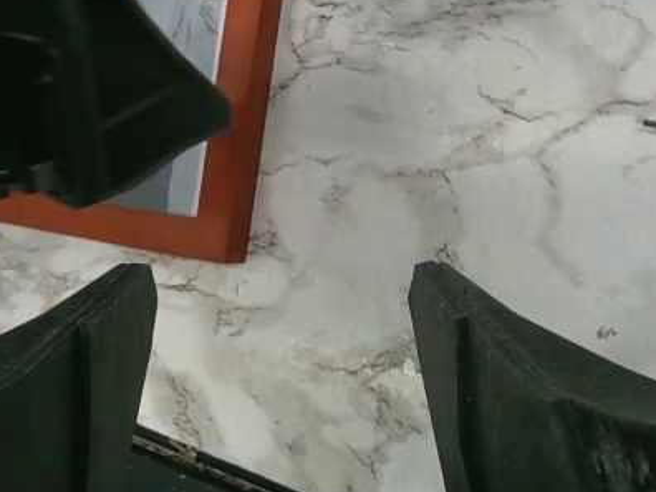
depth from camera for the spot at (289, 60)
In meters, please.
0.323 m.
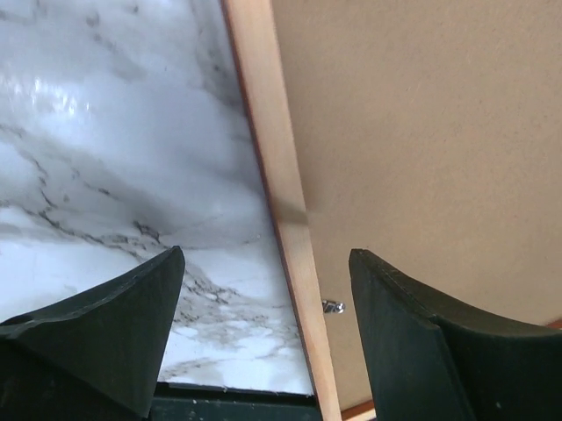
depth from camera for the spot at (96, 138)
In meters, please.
0.135 m.
